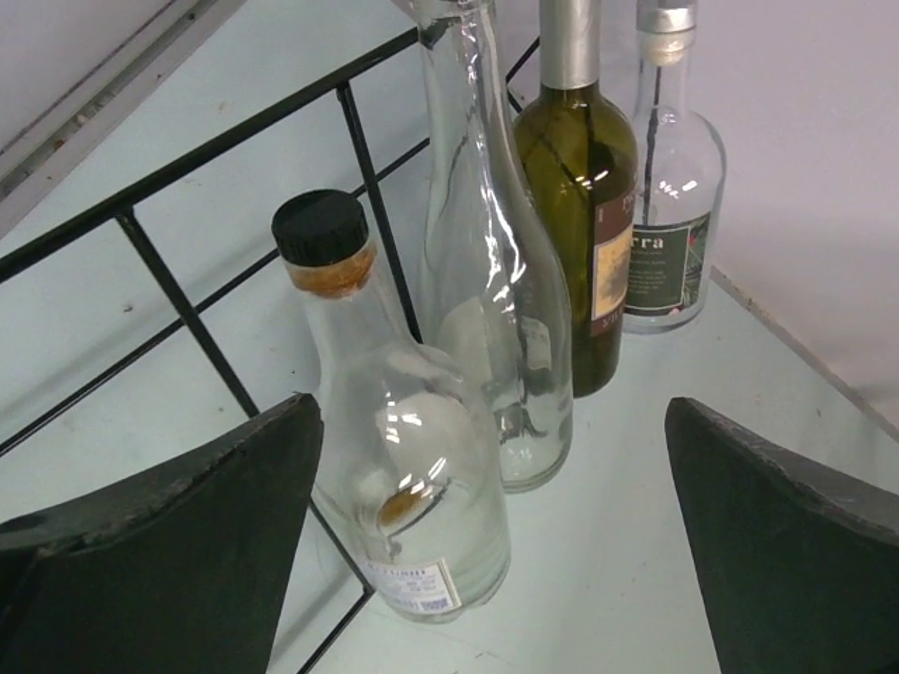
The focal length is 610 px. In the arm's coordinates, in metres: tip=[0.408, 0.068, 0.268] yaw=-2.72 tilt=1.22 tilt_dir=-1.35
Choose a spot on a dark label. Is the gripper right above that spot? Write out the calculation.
Dark label: at (614, 211)
Where the gripper would land: (343, 455)
Error right in the image ≈ 0.126 m
Error up in the image ≈ 0.132 m
Image right, in the arm's axes = (cos(yaw), sin(yaw)) = (cos(-2.72), sin(-2.72)) = (-0.912, -0.409)
Image up, in the arm's axes = (-sin(yaw), cos(yaw)) = (0.409, -0.912)
Move = error right × image right + error up × image up = 0.126 × (-0.912, -0.409) + 0.132 × (0.409, -0.912) = (-0.061, -0.172) m
Goal = tip + move = (0.408, 0.068) + (-0.061, -0.172) = (0.347, -0.104) m
Distance to move = √((-0.061)² + (-0.172)²) = 0.182 m
Lined up (within 0.02 m)? 0.182 ≥ 0.02, so no
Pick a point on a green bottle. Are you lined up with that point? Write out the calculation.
Green bottle: at (573, 136)
Where the gripper would land: (343, 455)
Error right in the image ≈ 0.092 m
Error up in the image ≈ 0.158 m
Image right, in the arm's axes = (cos(yaw), sin(yaw)) = (cos(-2.72), sin(-2.72)) = (-0.912, -0.409)
Image up, in the arm's axes = (-sin(yaw), cos(yaw)) = (0.409, -0.912)
Move = error right × image right + error up × image up = 0.092 × (-0.912, -0.409) + 0.158 × (0.409, -0.912) = (-0.019, -0.182) m
Goal = tip + move = (0.408, 0.068) + (-0.019, -0.182) = (0.389, -0.114) m
Distance to move = √((-0.019)² + (-0.182)²) = 0.183 m
Lined up (within 0.02 m)? 0.183 ≥ 0.02, so no
